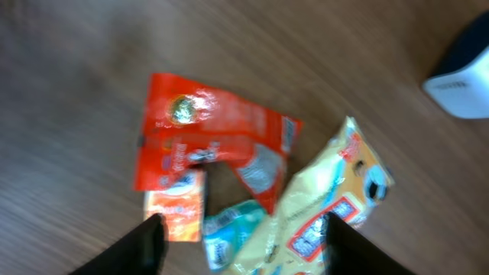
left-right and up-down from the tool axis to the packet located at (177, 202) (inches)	left 2.5, down 3.5
